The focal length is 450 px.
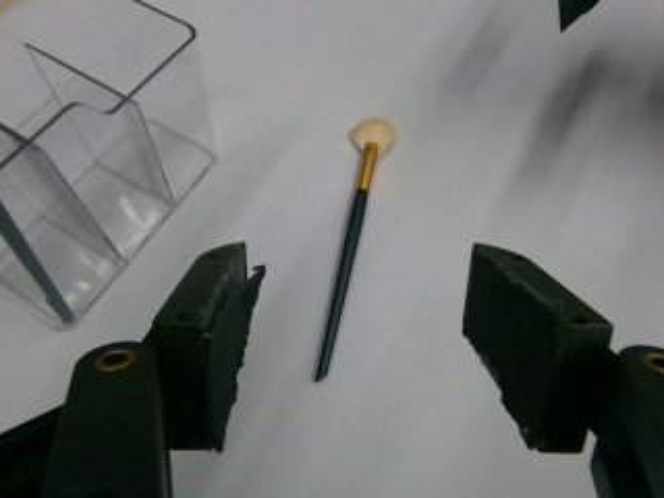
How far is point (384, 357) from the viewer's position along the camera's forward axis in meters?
0.227

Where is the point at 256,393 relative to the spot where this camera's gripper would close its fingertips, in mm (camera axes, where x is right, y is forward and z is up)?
(-42, 99, -61)

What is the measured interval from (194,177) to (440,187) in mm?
146

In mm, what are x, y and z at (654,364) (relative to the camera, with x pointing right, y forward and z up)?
(48, 68, -17)

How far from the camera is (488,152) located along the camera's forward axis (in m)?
0.292

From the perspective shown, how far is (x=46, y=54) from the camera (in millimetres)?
183

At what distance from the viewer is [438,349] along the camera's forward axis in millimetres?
232

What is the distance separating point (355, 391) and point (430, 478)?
50mm

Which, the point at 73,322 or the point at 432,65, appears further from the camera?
the point at 432,65

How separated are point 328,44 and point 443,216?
15.3 cm

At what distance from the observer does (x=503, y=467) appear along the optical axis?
0.210m

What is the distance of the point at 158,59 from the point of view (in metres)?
0.214

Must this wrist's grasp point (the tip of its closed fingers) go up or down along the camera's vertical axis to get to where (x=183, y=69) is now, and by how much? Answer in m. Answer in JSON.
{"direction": "up", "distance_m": 0.085}

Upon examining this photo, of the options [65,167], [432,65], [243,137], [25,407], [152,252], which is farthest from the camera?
[432,65]

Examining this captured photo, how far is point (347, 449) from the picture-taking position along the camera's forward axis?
20.7cm

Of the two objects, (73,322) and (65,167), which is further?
(73,322)

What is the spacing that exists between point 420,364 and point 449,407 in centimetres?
2.4

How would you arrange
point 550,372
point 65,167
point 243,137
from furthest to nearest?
point 243,137 → point 65,167 → point 550,372

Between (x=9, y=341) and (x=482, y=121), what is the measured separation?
30.1cm

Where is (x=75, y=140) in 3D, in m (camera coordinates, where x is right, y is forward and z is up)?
(-0.091, 0.156, 0.039)

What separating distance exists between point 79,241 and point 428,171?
0.196m

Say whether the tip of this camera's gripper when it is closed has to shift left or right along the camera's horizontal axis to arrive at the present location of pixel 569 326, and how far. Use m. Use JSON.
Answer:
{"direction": "right", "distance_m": 0.030}

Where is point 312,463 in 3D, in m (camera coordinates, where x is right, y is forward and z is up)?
(-0.009, 0.202, -0.097)

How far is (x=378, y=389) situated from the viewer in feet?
0.721

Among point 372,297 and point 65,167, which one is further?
point 372,297

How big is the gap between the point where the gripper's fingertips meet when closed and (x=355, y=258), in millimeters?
135

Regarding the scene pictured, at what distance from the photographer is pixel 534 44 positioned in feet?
1.123
